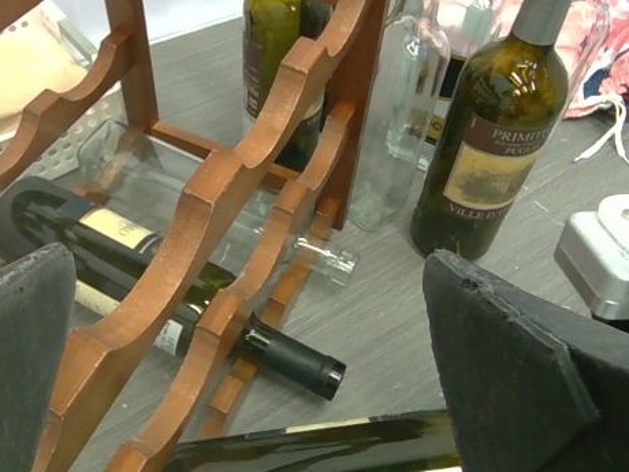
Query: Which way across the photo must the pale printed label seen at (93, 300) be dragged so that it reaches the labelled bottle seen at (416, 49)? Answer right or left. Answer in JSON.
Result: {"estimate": "right"}
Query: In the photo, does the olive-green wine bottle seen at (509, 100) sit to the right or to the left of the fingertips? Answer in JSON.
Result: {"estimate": "right"}
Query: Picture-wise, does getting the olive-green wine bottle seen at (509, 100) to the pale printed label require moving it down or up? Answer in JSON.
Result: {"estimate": "down"}
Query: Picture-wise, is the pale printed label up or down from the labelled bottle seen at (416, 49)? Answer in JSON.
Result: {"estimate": "down"}
